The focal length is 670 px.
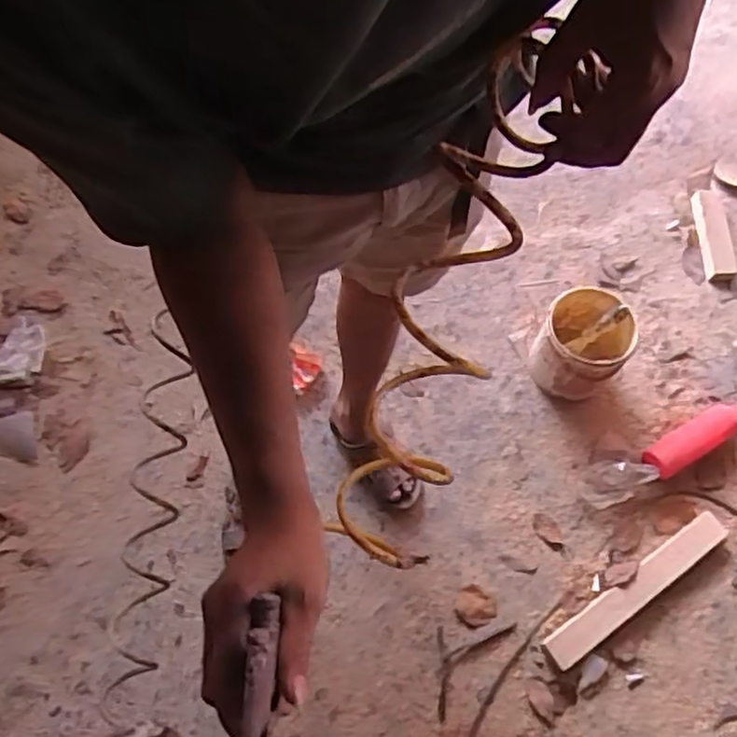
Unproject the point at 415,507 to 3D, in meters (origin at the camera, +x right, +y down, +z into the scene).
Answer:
(0.098, 0.289, 1.394)

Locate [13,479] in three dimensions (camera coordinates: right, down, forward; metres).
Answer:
(-0.719, 0.226, 1.361)

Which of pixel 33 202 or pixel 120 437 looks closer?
pixel 120 437

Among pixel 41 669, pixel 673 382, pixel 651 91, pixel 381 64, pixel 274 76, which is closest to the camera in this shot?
pixel 274 76

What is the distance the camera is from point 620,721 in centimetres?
126.1

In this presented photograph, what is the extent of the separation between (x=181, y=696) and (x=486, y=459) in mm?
758

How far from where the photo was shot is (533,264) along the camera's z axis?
65.87 inches

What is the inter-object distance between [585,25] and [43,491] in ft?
4.31

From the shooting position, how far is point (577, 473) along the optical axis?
1.44m

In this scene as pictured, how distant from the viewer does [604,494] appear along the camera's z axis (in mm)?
1411

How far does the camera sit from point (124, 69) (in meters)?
0.28

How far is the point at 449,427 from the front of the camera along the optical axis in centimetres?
148.6

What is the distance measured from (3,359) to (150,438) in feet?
1.19

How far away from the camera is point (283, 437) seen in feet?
1.59

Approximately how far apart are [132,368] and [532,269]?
982mm

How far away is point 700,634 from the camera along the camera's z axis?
1.33 meters

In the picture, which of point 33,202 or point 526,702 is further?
point 33,202

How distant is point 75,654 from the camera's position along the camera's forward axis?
1248 mm

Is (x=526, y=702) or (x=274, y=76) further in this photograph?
(x=526, y=702)

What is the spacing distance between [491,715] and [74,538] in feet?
2.85

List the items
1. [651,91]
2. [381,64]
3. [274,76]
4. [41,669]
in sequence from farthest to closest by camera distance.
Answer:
[41,669] → [651,91] → [381,64] → [274,76]

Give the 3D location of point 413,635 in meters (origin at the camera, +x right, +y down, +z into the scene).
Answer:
(0.088, 0.518, 1.303)

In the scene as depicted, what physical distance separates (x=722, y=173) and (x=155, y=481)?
66.81 inches
